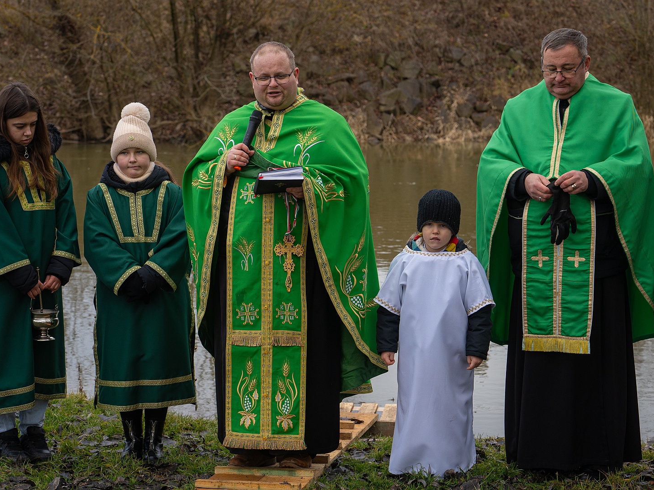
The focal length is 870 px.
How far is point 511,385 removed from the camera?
13.8 ft

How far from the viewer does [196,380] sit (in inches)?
246

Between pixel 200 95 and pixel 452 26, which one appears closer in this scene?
pixel 200 95

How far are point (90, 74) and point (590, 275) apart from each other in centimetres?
1779

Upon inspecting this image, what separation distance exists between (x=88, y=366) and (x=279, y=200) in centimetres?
296

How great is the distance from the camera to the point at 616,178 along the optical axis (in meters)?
3.85

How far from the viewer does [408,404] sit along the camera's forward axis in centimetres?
407

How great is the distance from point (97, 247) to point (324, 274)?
1177 mm

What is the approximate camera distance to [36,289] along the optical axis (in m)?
4.40

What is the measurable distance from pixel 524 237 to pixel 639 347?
3.03 meters

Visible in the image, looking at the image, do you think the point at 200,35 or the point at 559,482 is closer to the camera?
the point at 559,482

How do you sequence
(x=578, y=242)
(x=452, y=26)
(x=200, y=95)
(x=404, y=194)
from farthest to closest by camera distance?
(x=452, y=26) > (x=200, y=95) > (x=404, y=194) > (x=578, y=242)

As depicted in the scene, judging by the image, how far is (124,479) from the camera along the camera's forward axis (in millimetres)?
4230

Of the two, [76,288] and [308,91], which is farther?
[308,91]

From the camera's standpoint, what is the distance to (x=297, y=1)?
847 inches

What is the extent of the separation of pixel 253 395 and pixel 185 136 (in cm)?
1656

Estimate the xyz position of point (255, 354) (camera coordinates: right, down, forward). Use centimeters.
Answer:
(-34, 52, 414)

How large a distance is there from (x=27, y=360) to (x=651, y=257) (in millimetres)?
3054

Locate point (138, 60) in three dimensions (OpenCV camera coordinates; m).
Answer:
(-4.26, -4.18, 19.89)

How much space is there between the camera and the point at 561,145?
4.05 meters

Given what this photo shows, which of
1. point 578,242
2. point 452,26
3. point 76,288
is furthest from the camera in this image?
point 452,26

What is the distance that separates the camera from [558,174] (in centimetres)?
398

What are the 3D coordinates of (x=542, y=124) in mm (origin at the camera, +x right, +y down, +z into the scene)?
(1031, -580, 4135)
